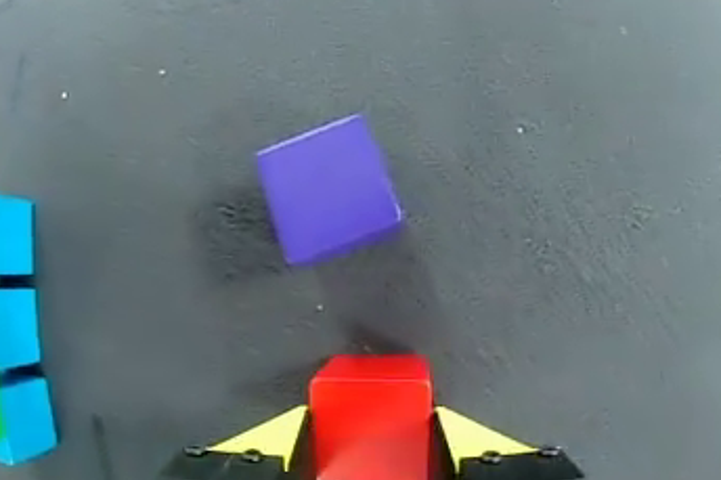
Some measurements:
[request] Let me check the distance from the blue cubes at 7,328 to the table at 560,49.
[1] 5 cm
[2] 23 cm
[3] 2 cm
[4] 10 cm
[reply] [2]
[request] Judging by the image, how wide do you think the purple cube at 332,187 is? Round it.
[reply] 3 cm.
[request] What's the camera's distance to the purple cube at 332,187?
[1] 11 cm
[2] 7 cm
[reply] [1]
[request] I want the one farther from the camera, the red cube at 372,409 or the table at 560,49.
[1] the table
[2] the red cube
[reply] [1]
